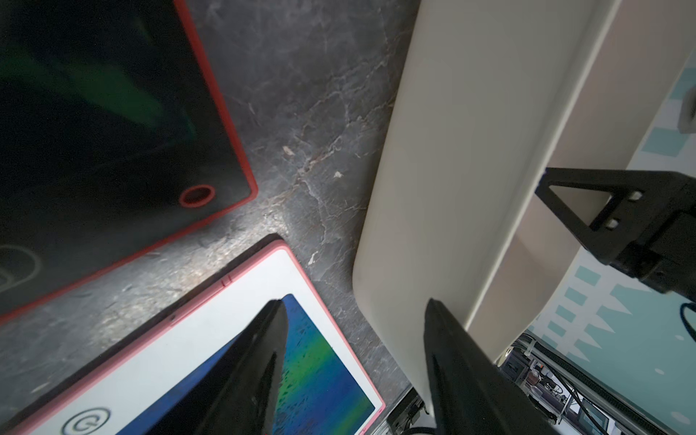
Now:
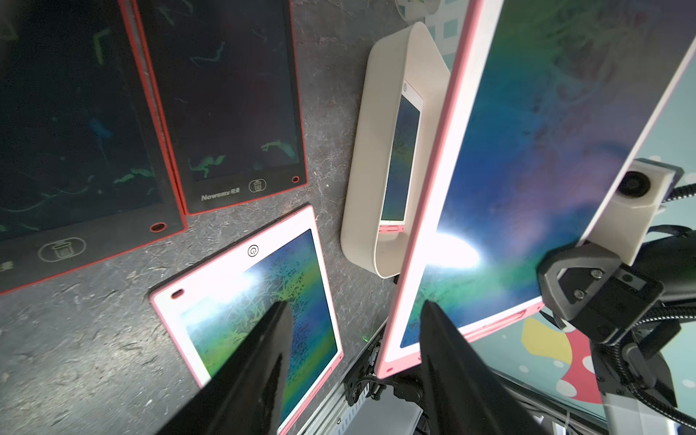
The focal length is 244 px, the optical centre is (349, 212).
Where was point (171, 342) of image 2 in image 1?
out of view
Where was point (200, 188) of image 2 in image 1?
out of view
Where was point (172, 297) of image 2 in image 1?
out of view
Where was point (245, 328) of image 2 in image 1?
out of view
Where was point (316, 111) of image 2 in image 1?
out of view
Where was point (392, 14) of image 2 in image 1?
out of view
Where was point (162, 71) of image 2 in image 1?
out of view
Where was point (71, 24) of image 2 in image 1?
out of view
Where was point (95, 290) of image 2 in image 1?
out of view
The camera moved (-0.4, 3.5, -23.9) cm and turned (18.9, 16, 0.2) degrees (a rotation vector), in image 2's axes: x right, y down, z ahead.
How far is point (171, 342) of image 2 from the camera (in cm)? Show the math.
Match in image 1: out of view, so can't triangulate
Depth by eye ≈ 21.6 cm
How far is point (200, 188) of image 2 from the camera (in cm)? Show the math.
Match in image 1: out of view, so can't triangulate
Depth by eye ≈ 22.2 cm
